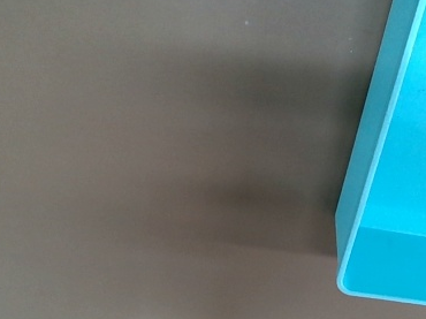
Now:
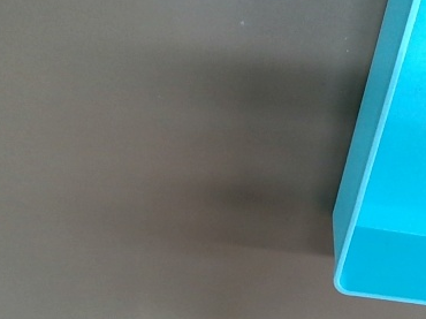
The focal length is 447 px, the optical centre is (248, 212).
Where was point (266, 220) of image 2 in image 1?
[268, 220]
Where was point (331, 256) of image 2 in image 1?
[333, 256]
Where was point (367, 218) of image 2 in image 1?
[371, 218]
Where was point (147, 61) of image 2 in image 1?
[151, 61]
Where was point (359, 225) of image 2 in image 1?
[363, 225]
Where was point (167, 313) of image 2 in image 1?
[169, 313]
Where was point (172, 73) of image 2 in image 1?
[175, 72]
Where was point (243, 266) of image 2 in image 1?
[245, 266]
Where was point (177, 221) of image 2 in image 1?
[180, 221]
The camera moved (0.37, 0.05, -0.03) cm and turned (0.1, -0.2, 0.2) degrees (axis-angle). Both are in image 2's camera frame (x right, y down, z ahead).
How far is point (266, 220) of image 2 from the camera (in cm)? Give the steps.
In image 1: (268, 220)
Lens distortion: small
With the camera's turn undone = (268, 220) rotated by (-0.1, 0.2, -0.2) degrees = (270, 221)
Shift in x = 270 − 266 = 4 px, too small to triangulate
Depth ≈ 44.0 cm
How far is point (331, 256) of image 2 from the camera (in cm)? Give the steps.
In image 1: (333, 256)
Lens distortion: small
With the camera's turn undone = (333, 256) rotated by (-0.1, 0.2, -0.2) degrees = (335, 257)
Shift in x = 335 − 331 = 4 px, too small to triangulate
Depth ≈ 45.5 cm
